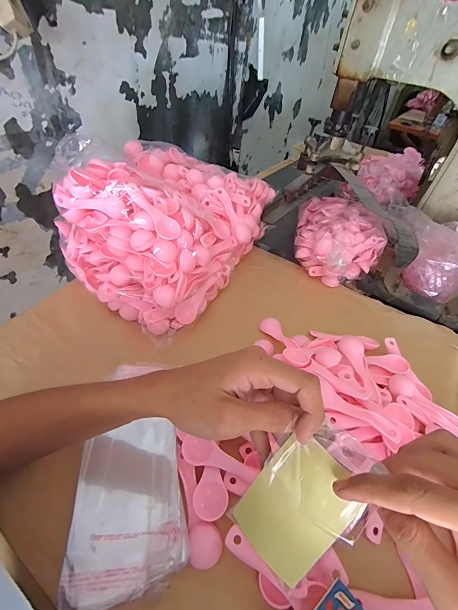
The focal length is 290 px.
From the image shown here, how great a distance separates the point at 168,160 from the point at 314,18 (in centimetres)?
181.3

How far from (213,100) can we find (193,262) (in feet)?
3.921

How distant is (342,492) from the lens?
177mm

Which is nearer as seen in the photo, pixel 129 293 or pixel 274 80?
pixel 129 293

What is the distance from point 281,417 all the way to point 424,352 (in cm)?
41.9

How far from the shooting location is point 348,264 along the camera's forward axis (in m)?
0.579

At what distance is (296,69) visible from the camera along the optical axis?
1.726 meters

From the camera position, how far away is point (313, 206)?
2.422 feet

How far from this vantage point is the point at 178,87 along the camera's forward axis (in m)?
1.114

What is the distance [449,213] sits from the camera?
0.679 metres

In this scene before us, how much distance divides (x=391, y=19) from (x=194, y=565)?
930mm

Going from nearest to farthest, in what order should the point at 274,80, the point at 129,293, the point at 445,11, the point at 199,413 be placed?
the point at 199,413 < the point at 129,293 < the point at 445,11 < the point at 274,80

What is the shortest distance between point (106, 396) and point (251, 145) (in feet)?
5.805

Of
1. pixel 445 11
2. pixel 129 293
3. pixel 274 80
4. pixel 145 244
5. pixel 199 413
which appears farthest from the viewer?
pixel 274 80

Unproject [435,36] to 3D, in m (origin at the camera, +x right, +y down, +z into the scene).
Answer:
(0.390, -0.508, 0.553)

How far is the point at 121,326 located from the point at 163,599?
0.337 m

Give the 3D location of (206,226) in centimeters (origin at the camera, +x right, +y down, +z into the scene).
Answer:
(-3.7, -13.1, 48.6)

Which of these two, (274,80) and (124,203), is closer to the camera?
(124,203)

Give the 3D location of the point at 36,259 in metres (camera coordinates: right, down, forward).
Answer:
(-0.642, -0.150, 0.972)

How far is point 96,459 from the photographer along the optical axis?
0.320 m

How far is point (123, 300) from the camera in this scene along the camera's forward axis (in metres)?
0.467

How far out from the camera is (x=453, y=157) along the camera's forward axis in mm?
627

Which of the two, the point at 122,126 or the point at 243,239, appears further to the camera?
the point at 122,126
